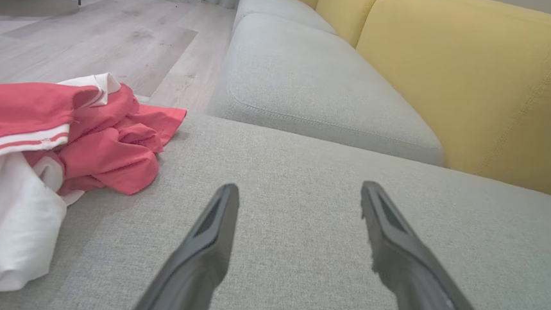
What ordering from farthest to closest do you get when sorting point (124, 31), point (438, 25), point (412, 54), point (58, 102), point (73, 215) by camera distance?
1. point (124, 31)
2. point (412, 54)
3. point (438, 25)
4. point (73, 215)
5. point (58, 102)

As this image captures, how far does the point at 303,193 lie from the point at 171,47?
1792 mm

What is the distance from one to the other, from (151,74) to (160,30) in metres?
0.799

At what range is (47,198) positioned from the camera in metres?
0.214

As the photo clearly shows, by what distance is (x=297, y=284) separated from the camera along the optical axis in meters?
0.248

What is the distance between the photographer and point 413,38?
1.074 metres

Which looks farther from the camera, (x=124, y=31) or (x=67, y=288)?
(x=124, y=31)

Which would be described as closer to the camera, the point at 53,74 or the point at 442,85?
the point at 442,85

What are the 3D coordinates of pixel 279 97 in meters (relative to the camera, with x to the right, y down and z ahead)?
(0.010, -0.123, 0.671)

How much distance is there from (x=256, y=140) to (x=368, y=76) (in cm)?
67.5

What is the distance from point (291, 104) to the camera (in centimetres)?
66.6

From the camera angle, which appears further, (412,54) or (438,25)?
(412,54)

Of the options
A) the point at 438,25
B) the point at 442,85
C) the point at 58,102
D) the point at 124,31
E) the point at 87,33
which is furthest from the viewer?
the point at 124,31

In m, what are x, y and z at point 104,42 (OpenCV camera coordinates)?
(-0.870, -0.578, 1.661)

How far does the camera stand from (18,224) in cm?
19.5

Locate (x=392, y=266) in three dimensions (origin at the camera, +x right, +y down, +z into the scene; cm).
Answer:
(3.0, 2.8, 7.7)

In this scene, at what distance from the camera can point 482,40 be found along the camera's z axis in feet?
2.479

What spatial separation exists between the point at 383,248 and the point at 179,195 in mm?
255

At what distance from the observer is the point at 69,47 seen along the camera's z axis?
1.495 m

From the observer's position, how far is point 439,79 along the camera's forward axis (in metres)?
0.878

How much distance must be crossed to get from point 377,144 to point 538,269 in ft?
1.287

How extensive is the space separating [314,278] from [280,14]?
1.664 meters

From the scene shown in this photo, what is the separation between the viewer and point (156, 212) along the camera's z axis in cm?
28.0
